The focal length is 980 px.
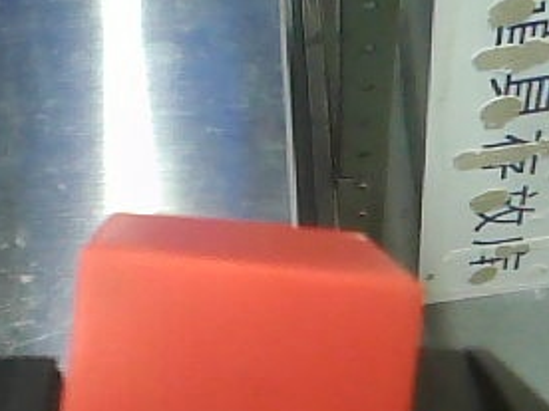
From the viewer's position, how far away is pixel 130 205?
354 mm

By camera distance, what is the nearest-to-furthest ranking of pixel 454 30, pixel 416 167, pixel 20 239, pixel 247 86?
1. pixel 20 239
2. pixel 247 86
3. pixel 454 30
4. pixel 416 167

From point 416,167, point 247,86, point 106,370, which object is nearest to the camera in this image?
point 106,370

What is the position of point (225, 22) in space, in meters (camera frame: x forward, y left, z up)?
(0.397, 0.020, 0.074)

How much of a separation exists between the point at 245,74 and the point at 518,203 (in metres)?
0.734

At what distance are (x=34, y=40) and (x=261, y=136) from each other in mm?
108

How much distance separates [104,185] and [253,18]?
97 millimetres

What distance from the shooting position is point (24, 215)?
34.6 centimetres

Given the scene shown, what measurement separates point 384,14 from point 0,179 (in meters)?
0.496

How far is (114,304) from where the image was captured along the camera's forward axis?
90 millimetres

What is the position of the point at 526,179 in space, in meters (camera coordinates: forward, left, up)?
(1.032, -0.255, 0.027)

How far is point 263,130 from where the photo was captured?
36.3cm

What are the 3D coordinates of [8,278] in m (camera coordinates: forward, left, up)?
(0.332, 0.090, -0.025)

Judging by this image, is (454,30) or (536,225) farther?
(536,225)

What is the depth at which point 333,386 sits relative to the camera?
0.091 metres

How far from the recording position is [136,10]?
404 mm

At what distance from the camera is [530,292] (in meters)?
1.194

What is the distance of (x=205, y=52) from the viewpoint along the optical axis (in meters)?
0.388

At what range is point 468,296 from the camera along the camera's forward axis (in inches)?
46.54

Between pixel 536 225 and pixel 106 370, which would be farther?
pixel 536 225

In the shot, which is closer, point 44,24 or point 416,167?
point 44,24

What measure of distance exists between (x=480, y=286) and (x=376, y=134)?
0.335 metres
